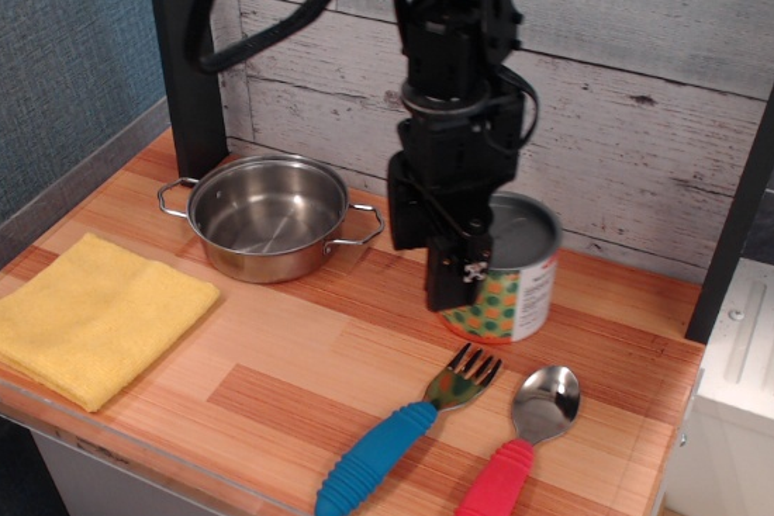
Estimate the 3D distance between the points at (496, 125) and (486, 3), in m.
0.065
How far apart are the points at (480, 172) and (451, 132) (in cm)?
3.0
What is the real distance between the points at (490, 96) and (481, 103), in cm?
0.6
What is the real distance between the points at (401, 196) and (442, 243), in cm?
6.6
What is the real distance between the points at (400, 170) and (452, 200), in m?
0.059
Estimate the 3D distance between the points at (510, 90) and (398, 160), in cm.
8.3
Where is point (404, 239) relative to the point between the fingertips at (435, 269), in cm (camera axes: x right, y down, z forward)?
-1.6, -1.8, 1.4
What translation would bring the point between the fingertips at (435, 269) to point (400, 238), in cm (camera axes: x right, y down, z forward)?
-1.8, -1.8, 1.3
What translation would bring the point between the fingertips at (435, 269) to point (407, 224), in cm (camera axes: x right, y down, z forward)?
-1.5, -2.5, 0.7
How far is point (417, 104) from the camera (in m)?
0.377
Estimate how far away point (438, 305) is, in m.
0.431
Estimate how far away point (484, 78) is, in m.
0.389
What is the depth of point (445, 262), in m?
0.404
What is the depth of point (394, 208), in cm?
46.0
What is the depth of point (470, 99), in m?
0.376
